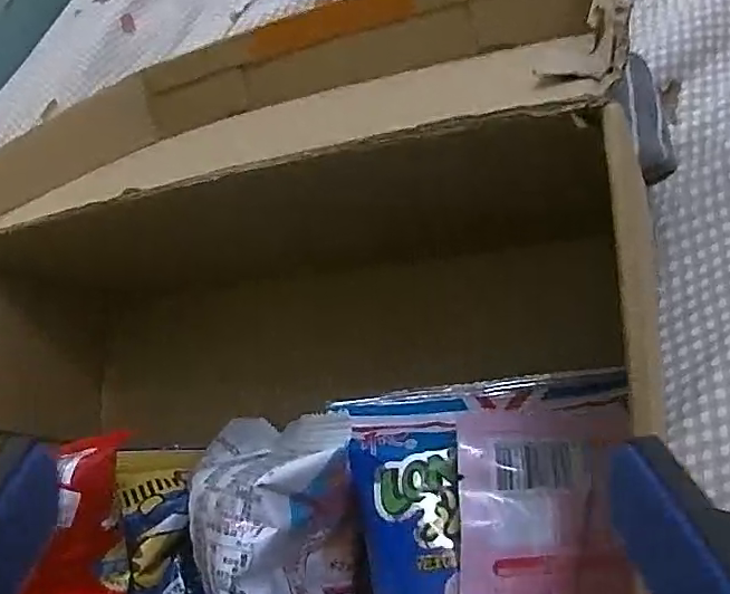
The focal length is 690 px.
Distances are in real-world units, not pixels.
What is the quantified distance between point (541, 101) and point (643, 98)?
13.4cm

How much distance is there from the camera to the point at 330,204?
223mm

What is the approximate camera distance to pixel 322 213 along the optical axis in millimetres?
230

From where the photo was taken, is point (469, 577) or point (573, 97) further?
point (469, 577)

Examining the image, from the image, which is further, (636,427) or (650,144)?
(650,144)

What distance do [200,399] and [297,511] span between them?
0.13m

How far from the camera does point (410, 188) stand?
0.683 ft

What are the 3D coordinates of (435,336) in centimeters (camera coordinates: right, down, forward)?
(2.8, 1.6, 26.7)

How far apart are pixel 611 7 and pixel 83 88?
0.49 m

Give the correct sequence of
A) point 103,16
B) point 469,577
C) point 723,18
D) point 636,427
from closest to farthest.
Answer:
1. point 636,427
2. point 469,577
3. point 723,18
4. point 103,16

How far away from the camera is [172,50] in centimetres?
60.7

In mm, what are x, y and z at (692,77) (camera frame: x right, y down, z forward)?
(178, -115, 327)

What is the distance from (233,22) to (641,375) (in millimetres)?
494

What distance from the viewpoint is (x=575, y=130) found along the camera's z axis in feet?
0.55

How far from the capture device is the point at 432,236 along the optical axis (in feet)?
0.82

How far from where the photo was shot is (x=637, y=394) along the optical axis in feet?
0.47

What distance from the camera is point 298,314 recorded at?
11.74 inches

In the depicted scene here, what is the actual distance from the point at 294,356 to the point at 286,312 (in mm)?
20

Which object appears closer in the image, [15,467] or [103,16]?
[15,467]

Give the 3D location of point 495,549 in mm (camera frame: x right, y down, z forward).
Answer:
(38, 74, 189)

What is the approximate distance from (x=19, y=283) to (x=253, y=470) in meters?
0.18

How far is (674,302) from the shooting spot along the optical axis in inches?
10.71

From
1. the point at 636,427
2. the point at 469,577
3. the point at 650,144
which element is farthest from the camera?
the point at 650,144
